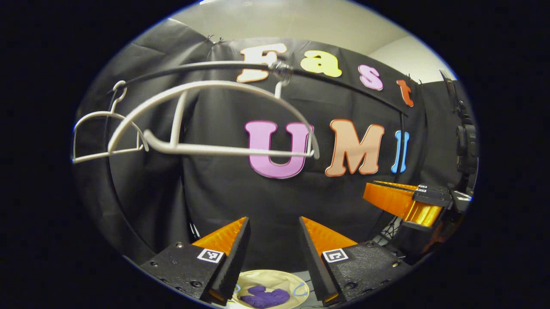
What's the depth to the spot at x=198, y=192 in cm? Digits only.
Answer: 37.4
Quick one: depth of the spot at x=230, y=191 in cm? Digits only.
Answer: 36.7
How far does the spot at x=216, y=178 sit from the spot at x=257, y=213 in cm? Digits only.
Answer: 16.3
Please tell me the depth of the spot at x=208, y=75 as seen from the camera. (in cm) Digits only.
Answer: 29.0
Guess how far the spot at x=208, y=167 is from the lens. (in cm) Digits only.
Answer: 35.8
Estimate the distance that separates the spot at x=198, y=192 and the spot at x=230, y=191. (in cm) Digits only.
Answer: 11.7
